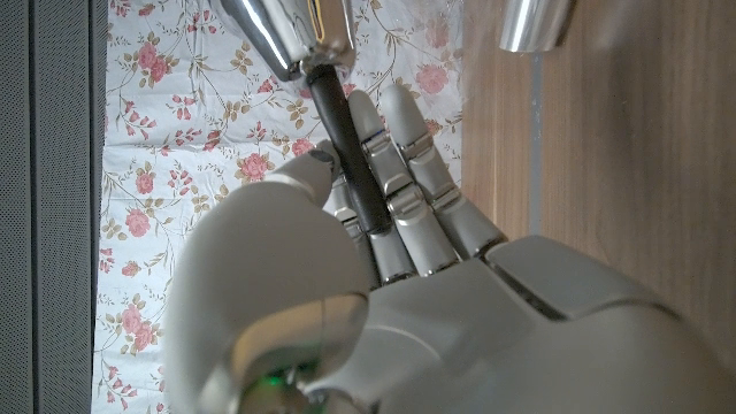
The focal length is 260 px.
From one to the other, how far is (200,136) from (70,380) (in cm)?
126.5

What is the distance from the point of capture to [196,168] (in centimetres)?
59.0

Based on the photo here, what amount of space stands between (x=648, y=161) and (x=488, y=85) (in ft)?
0.912

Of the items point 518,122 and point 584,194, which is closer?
point 584,194

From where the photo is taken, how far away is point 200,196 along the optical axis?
585mm

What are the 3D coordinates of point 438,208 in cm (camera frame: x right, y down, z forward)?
(3.4, -0.2, 11.3)

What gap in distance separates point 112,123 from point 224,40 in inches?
13.20

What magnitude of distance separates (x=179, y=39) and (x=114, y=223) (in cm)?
43.1

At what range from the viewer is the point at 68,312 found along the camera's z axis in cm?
107.1

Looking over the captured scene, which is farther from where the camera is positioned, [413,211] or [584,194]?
[584,194]

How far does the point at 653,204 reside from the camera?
14.0 centimetres

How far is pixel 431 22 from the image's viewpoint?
54.3cm

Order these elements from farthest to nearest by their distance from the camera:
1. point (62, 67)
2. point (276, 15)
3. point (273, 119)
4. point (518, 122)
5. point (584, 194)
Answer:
point (62, 67), point (273, 119), point (518, 122), point (584, 194), point (276, 15)

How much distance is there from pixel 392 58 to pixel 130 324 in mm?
806

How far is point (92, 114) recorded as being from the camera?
117.0cm

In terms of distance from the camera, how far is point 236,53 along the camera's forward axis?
0.594 m

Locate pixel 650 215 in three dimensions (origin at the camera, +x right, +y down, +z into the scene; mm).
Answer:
(160, 1, 142)

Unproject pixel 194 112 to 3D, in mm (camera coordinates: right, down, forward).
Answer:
(-397, -221, 609)

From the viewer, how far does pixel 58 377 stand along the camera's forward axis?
3.484 feet

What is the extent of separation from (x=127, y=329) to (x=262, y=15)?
2.492ft

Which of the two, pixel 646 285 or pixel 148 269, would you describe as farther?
pixel 148 269

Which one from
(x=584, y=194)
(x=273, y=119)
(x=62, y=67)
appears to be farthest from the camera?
(x=62, y=67)

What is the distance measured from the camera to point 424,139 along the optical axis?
0.118 m
